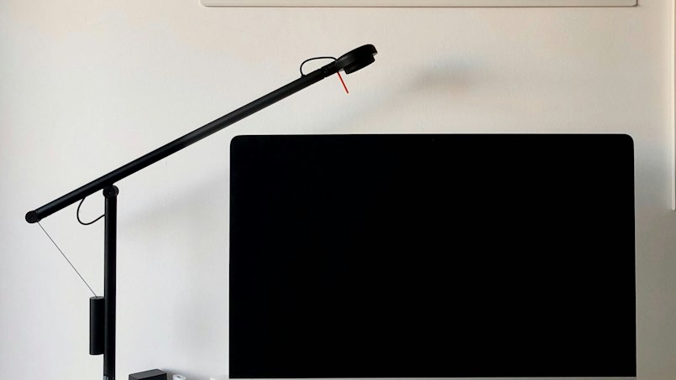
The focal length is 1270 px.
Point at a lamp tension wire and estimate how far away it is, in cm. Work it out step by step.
Location: (70, 265)
Edge pixels: (39, 222), (96, 295)
Size in pixels = sqrt((96 - 39)^2 + (295 - 222)^2) = 93 px
Physical size: about 16.0 cm
Distance from the camera = focal length * physical size / size in pixels = 1270 * 16.0 / 93 = 218.5 cm
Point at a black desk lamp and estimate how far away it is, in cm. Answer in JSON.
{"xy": [105, 306], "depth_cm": 202.7}
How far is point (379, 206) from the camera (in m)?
1.935
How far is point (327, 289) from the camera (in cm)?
192.5
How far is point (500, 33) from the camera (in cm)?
217.6
